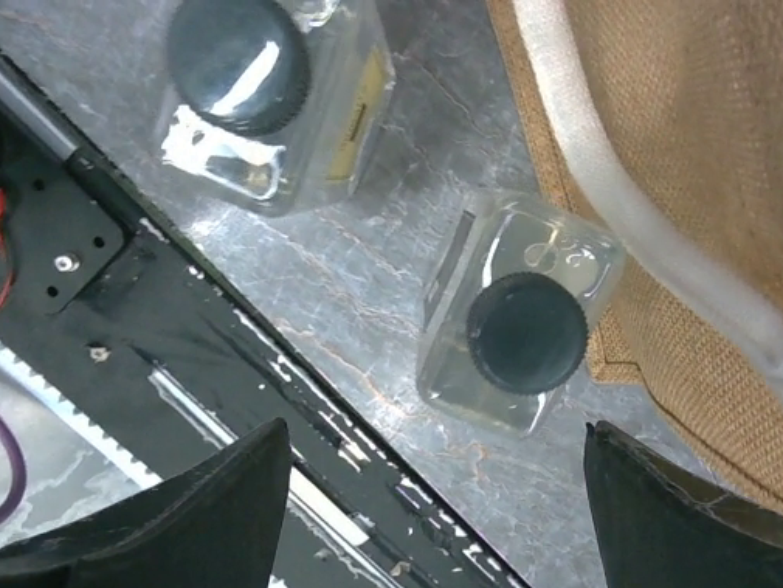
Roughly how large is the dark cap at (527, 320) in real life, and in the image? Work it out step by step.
Real span ≈ 3.5 cm
Edges: (527, 273), (527, 393)
Span in pixels = 393 - 273 = 120 px
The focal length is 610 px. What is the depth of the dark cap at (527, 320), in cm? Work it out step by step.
Depth = focal length · real span / span in pixels = 610 · 3.5 / 120 = 17.8 cm
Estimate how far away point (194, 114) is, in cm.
16.4
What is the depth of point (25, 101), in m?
0.312
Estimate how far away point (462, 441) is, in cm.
37.9
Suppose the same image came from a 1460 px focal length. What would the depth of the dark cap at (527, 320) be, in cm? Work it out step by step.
Depth = focal length · real span / span in pixels = 1460 · 3.5 / 120 = 42.6 cm
